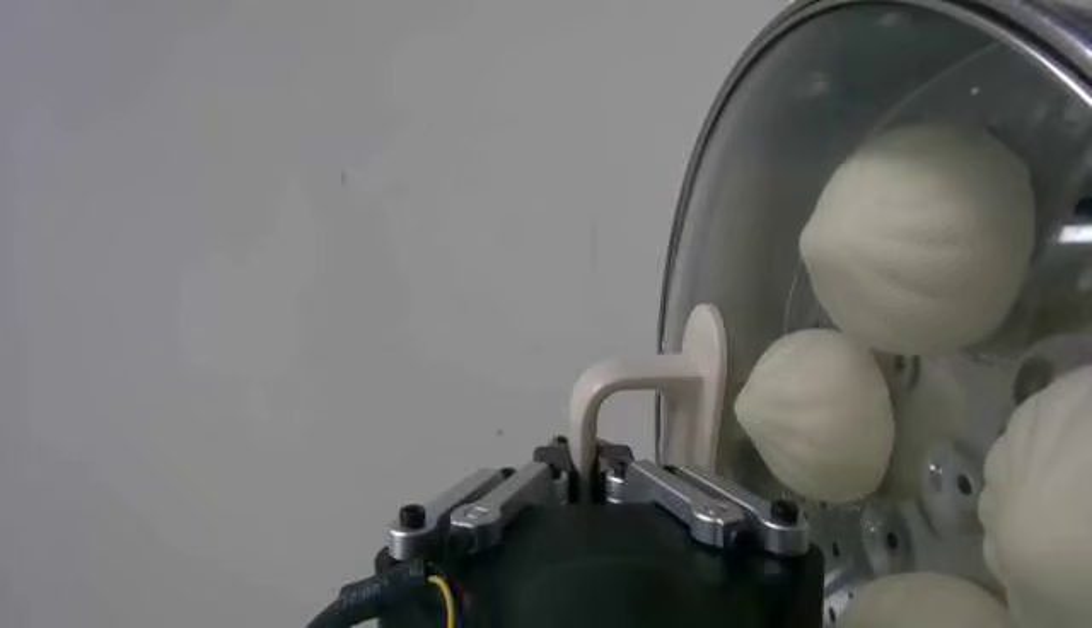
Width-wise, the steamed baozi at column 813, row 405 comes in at 6.1 centimeters.
